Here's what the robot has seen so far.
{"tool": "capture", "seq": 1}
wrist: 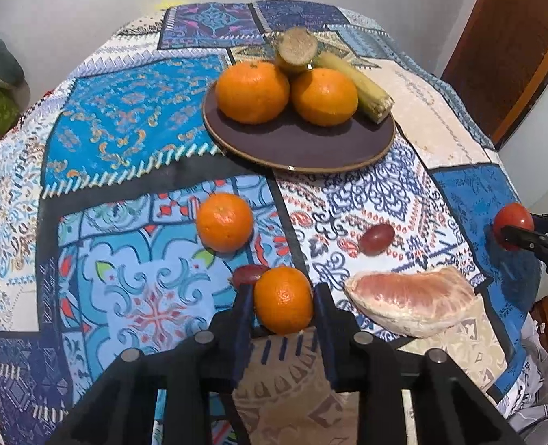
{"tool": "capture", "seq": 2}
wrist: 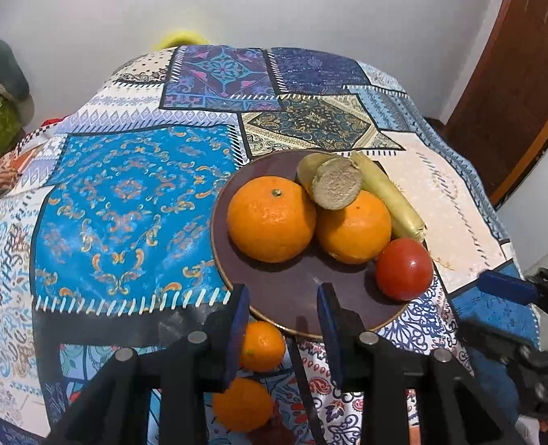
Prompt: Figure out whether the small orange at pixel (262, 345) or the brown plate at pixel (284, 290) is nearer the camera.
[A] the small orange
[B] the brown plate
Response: A

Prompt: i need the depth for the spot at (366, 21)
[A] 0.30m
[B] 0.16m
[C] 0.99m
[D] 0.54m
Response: C

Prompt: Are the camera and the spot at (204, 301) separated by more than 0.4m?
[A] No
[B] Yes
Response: A

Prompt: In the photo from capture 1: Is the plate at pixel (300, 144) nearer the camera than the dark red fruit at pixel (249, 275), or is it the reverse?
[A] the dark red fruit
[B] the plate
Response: A

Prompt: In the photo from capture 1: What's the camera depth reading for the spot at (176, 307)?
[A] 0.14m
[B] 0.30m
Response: A

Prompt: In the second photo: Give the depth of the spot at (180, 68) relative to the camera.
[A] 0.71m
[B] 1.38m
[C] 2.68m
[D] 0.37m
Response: D

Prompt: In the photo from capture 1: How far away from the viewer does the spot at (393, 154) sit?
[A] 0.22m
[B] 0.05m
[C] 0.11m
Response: A

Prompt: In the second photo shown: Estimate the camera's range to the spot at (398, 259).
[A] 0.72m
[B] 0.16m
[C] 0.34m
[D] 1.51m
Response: B

